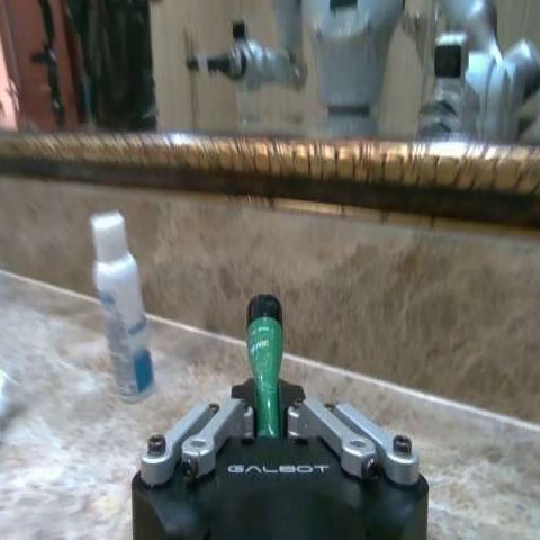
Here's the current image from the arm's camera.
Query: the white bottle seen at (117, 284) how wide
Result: 3.4 cm
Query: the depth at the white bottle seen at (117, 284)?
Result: 33.0 cm
